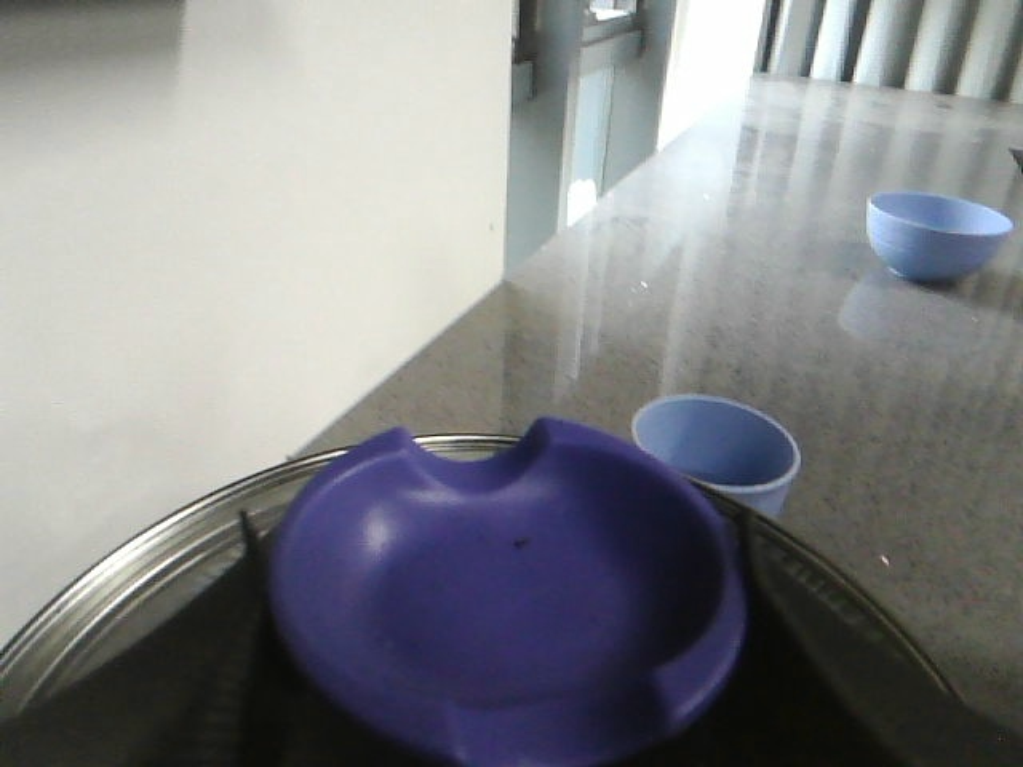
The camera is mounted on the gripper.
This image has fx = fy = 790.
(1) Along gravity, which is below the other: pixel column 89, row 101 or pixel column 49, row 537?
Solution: pixel column 49, row 537
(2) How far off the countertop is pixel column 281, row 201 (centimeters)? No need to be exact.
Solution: 17
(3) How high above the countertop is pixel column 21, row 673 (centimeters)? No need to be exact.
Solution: 19
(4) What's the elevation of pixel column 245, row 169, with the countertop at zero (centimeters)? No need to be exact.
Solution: 20
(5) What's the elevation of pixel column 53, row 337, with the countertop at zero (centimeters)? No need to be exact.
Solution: 15
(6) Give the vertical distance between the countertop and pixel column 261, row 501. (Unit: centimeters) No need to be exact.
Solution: 20
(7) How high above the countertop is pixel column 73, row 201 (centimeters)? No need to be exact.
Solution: 21
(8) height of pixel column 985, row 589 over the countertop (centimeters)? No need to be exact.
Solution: 0
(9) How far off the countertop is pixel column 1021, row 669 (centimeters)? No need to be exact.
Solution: 0
